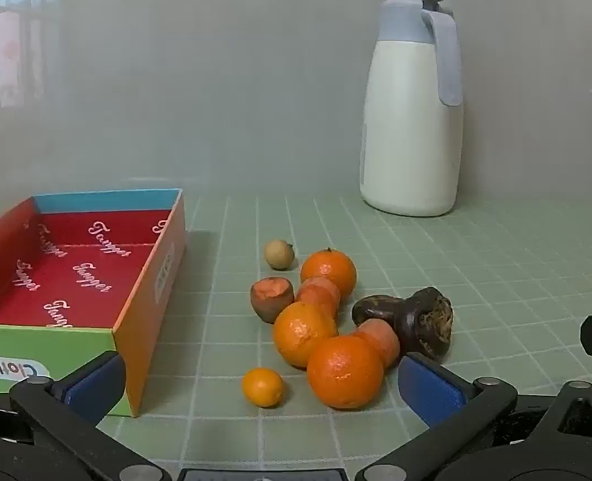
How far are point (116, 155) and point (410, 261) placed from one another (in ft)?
1.49

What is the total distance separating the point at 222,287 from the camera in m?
0.34

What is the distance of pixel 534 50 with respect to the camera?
0.56m

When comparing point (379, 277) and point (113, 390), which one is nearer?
point (113, 390)

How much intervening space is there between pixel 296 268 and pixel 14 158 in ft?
1.74

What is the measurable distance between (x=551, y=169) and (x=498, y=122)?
14.3 cm

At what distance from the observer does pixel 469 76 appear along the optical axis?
0.57 meters

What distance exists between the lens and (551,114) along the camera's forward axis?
1.961 feet

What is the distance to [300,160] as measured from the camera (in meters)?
0.61

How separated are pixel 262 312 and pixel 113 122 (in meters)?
0.44

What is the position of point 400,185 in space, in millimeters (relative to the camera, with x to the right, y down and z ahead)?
(128, -68, 498)

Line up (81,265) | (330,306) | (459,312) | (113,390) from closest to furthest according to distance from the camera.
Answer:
(113,390), (330,306), (459,312), (81,265)

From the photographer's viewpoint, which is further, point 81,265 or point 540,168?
point 540,168

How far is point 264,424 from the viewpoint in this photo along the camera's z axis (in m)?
0.20

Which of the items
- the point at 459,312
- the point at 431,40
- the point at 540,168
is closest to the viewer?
the point at 459,312

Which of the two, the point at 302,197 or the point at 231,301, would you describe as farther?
the point at 302,197

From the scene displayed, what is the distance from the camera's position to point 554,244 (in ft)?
1.46

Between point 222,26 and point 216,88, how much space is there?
9.3 cm

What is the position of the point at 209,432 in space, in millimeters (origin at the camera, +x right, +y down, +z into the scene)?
(-44, 99, 197)

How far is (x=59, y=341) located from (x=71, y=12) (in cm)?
56.1

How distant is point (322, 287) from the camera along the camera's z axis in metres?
0.29

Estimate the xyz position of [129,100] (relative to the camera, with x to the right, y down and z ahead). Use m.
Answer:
(-0.243, -0.210, 0.558)

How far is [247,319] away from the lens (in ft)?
0.98
